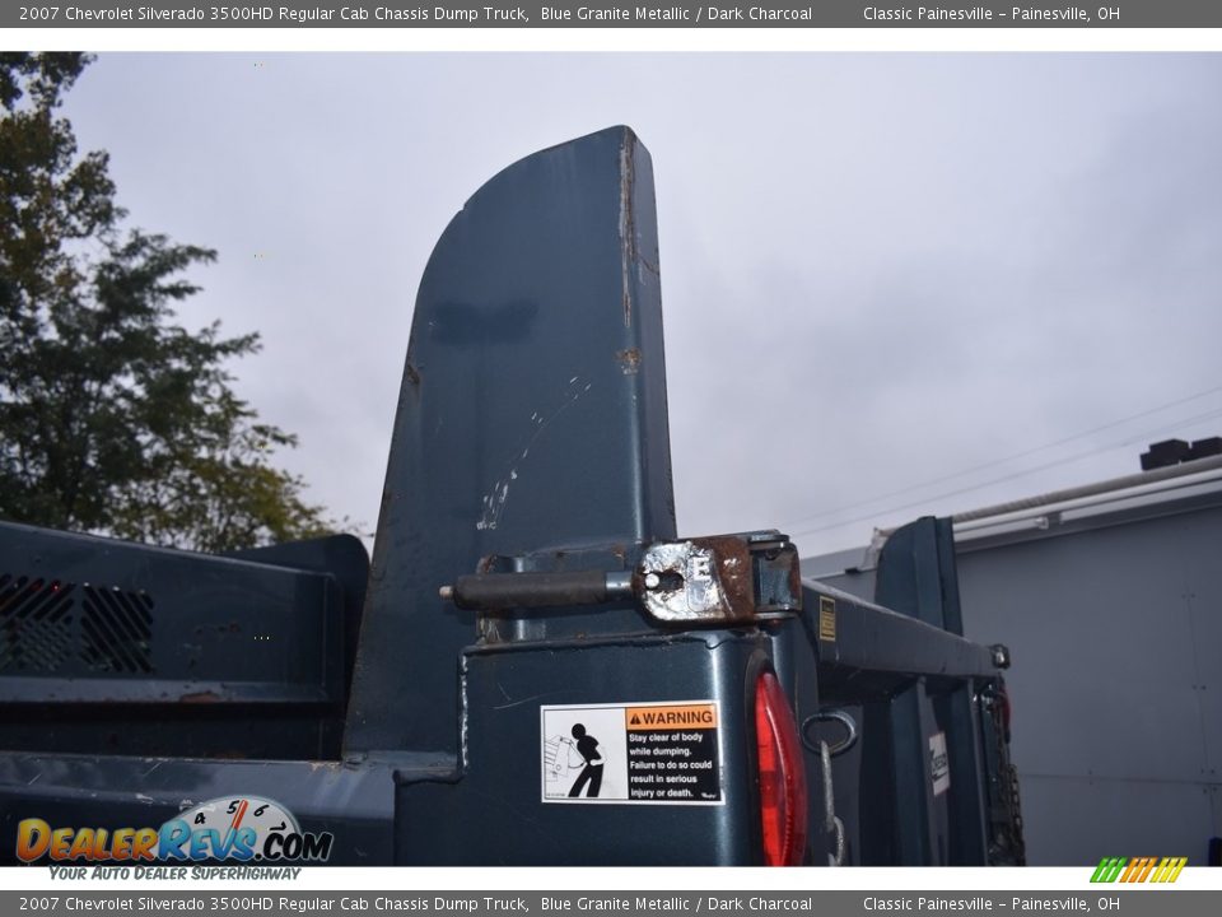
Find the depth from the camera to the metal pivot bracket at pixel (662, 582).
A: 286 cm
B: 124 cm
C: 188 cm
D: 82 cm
B

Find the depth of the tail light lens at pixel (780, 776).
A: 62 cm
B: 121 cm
B

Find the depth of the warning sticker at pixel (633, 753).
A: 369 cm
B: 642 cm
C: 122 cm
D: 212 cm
C

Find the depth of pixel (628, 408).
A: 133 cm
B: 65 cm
A

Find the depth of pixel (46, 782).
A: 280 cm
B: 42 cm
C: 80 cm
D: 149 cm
D

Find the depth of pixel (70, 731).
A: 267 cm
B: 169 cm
B

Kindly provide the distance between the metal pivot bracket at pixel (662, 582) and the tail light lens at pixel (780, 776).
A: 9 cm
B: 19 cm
B

